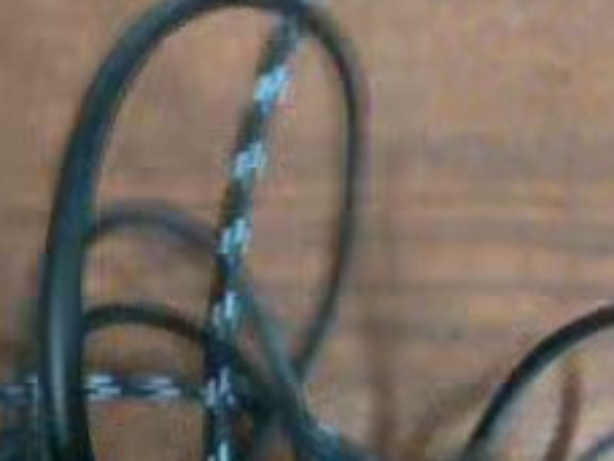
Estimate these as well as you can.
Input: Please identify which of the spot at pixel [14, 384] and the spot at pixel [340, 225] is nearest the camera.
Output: The spot at pixel [14, 384]
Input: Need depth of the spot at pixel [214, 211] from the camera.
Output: Approx. 0.175 metres
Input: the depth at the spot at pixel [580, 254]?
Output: Approx. 0.211 metres
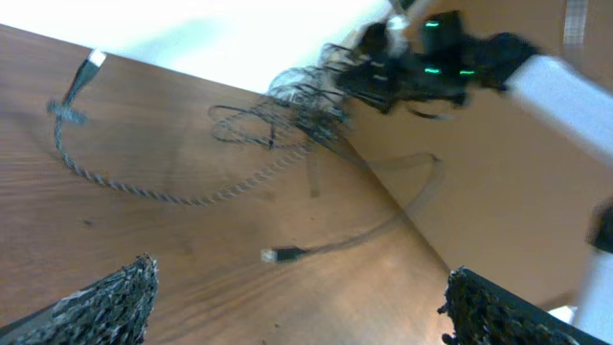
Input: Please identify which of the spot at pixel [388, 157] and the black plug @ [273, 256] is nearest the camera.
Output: The black plug @ [273, 256]
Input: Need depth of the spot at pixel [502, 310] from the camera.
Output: Approx. 0.074 metres
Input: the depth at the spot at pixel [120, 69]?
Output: Approx. 0.460 metres
